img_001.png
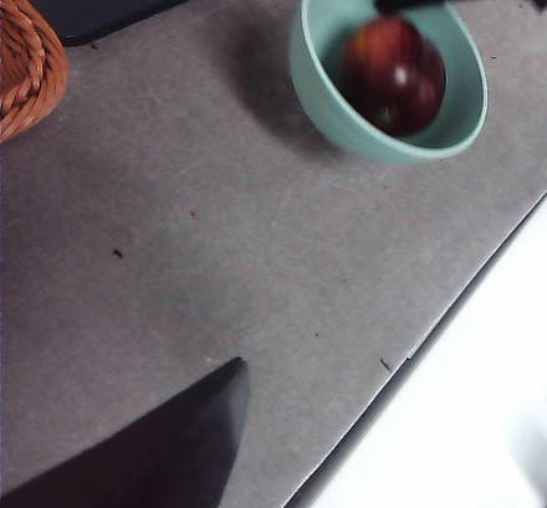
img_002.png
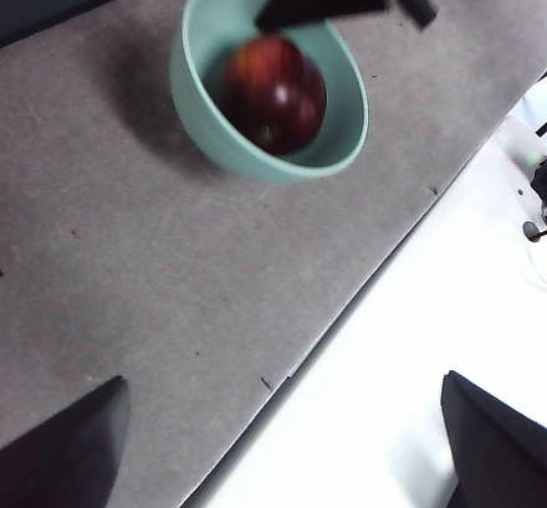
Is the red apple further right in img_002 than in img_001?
no
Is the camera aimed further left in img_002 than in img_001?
no
